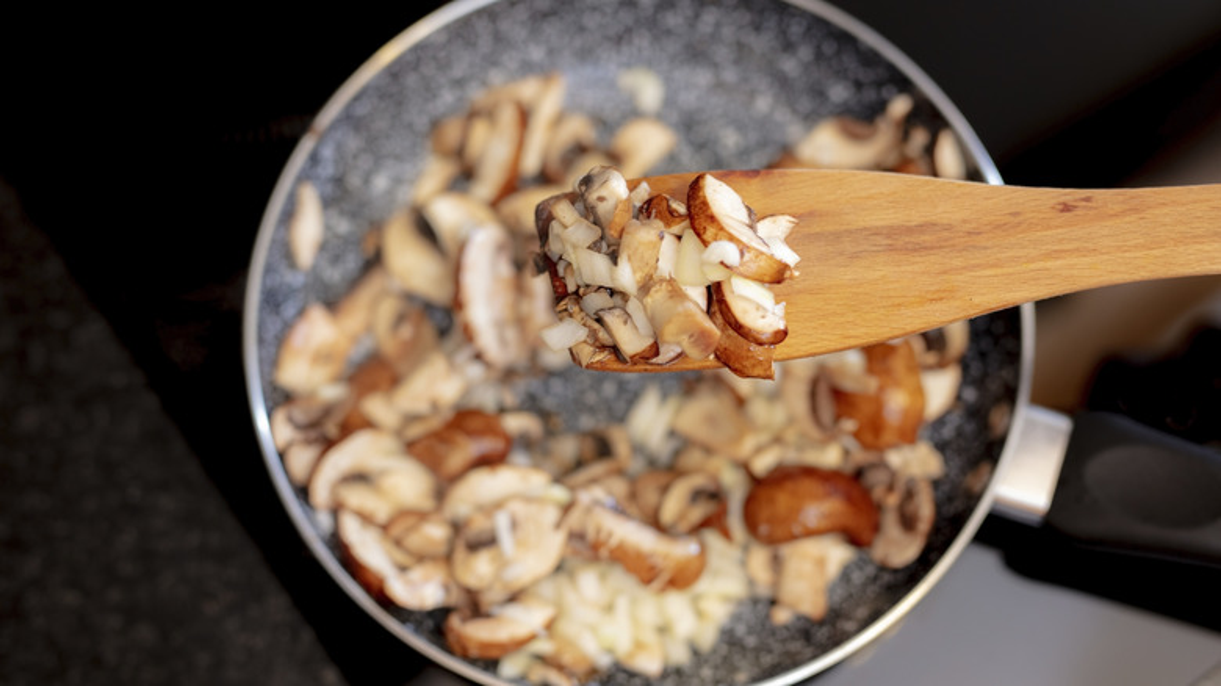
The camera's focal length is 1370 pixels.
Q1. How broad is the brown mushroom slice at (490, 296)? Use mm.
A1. approx. 20 mm

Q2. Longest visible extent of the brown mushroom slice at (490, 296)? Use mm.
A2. approx. 48 mm

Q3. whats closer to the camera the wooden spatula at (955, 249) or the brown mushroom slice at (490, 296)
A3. the wooden spatula

